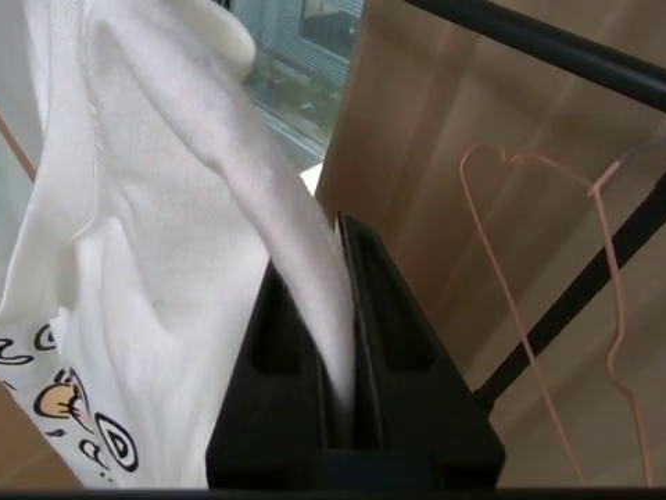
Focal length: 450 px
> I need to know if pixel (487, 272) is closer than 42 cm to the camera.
No.
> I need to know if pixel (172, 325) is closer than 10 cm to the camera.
No.
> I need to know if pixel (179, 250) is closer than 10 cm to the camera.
No.
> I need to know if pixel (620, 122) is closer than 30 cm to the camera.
No.
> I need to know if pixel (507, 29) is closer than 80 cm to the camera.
Yes.
